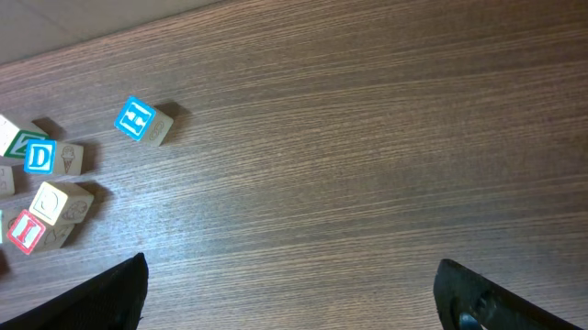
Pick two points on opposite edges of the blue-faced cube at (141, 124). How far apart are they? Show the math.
Real size: about 3.0 cm
Edge pixels: (134, 138), (152, 107)
Apparent size = sqrt((152 - 134)^2 + (138 - 107)^2) = 36 px
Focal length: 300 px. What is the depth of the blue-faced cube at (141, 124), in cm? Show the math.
Distance from the camera = focal length * real size / apparent size = 300 * 3.0 / 36 = 25.0 cm
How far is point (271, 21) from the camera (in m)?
0.276
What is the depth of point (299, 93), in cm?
26.6
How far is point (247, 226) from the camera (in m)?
0.260
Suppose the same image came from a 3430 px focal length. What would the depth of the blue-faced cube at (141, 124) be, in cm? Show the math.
Distance from the camera = focal length * real size / apparent size = 3430 * 3.0 / 36 = 285.8 cm
